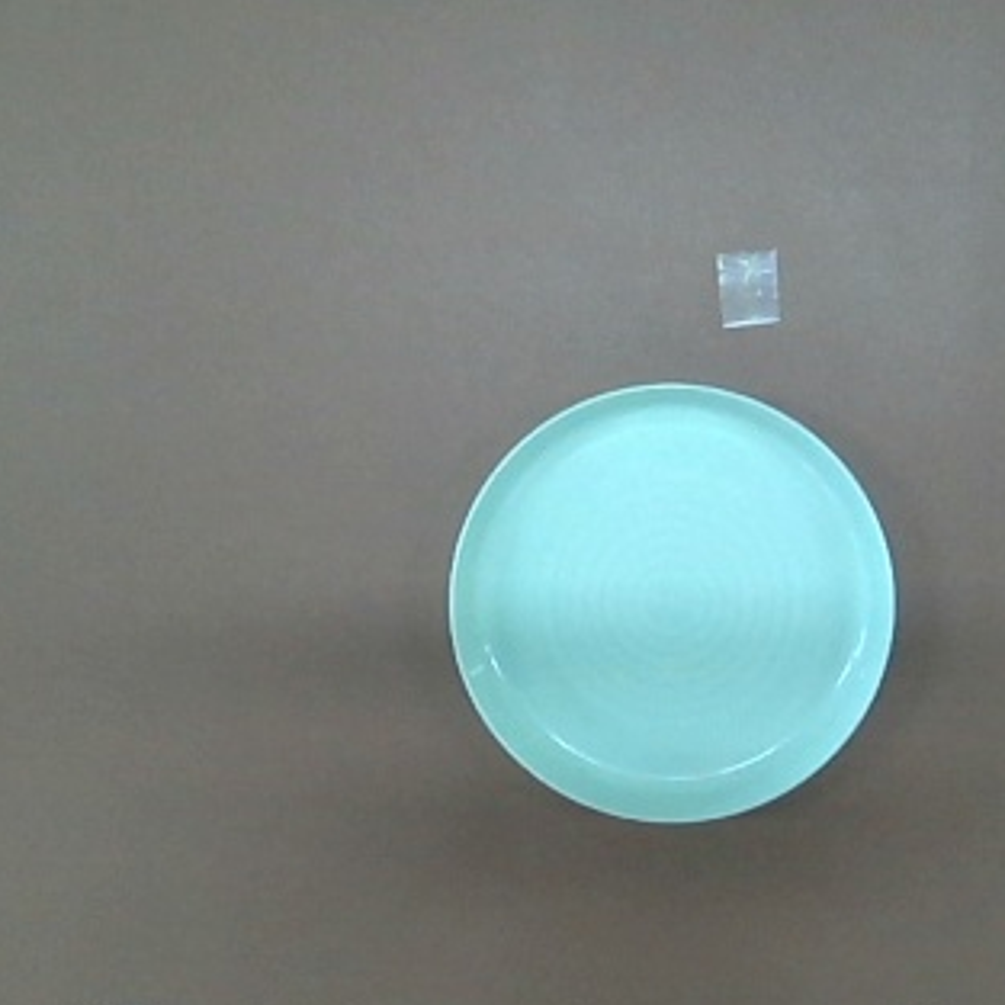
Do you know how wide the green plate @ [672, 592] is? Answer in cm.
about 18.5 cm
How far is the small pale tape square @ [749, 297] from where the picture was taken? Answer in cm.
about 51.1 cm
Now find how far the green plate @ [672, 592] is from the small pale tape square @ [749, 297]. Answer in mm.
about 127 mm
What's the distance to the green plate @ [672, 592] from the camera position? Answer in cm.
about 53.0 cm
